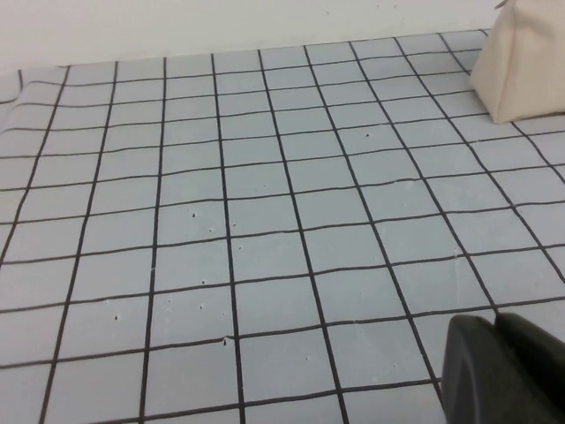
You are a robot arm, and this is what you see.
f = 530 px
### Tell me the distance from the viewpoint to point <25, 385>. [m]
Approximately 0.254 m

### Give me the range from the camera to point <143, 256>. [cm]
Approximately 31.2 cm

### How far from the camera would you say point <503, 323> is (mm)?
Approximately 105 mm

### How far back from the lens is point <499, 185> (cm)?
Approximately 34.6 cm

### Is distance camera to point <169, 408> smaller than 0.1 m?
Nope

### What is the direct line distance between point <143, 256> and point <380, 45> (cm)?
Approximately 31.5 cm

